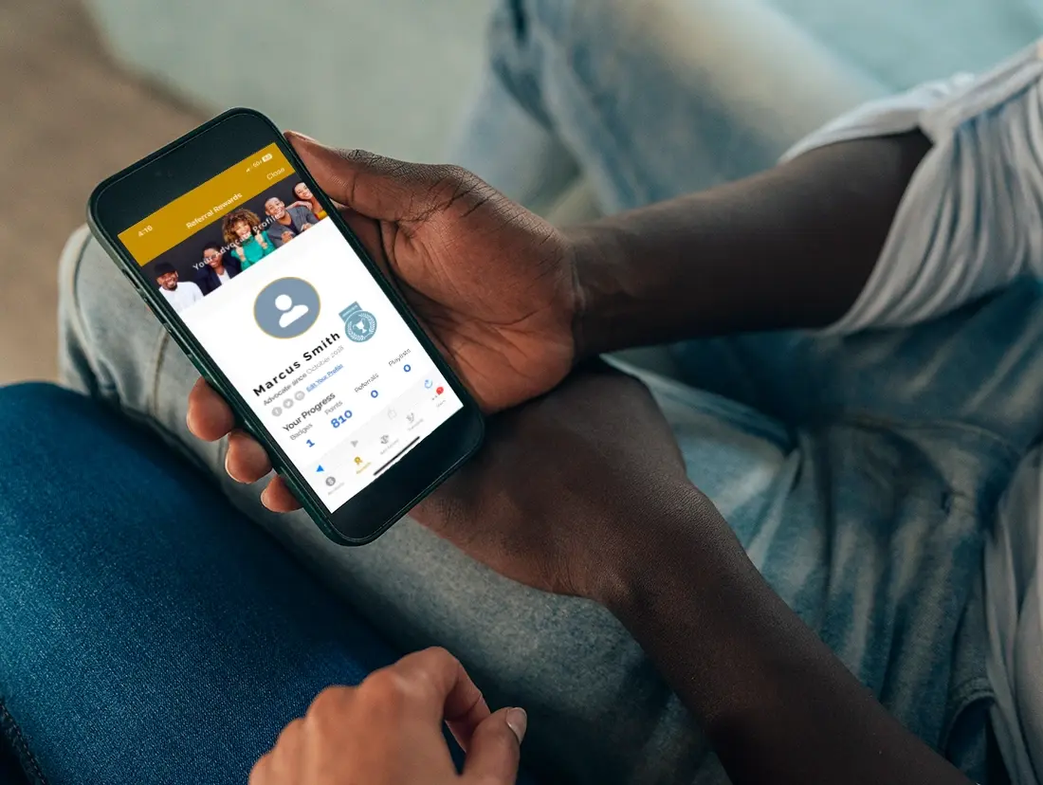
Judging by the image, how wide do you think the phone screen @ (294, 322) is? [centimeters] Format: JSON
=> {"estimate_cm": 6.3}
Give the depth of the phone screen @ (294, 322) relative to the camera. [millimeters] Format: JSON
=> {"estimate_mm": 416}
